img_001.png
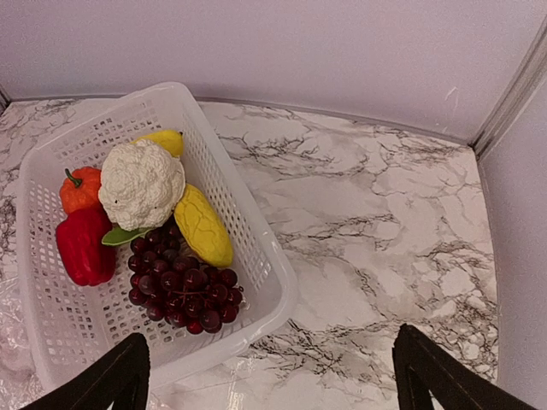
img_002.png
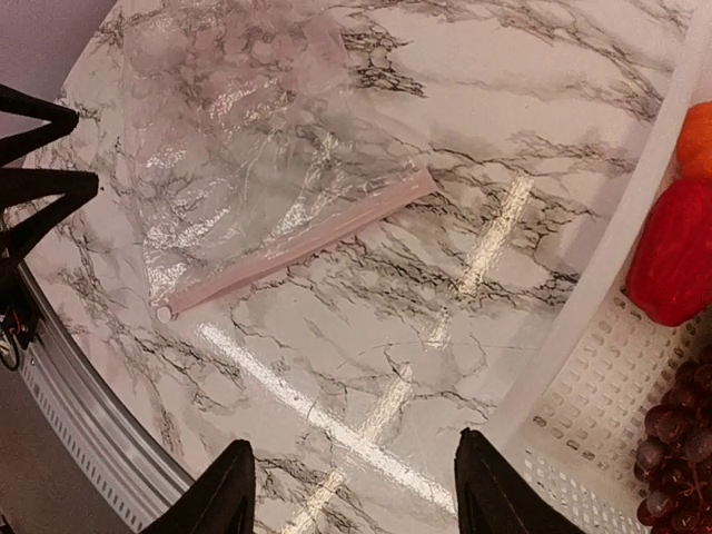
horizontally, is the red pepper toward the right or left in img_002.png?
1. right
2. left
1. right
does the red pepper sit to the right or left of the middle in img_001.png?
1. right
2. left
2. left
